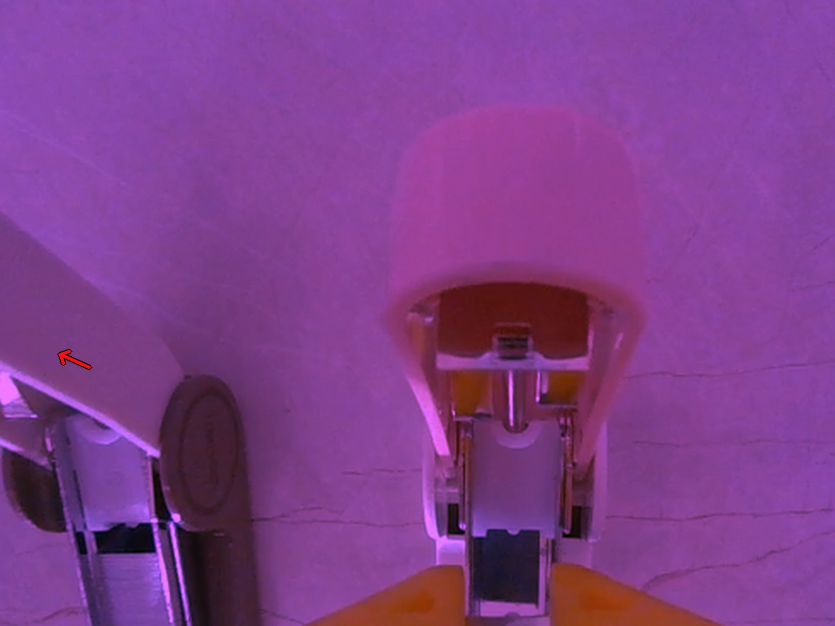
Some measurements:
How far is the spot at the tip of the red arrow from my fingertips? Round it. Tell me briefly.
Around 6 cm to the spot at the tip of the red arrow.
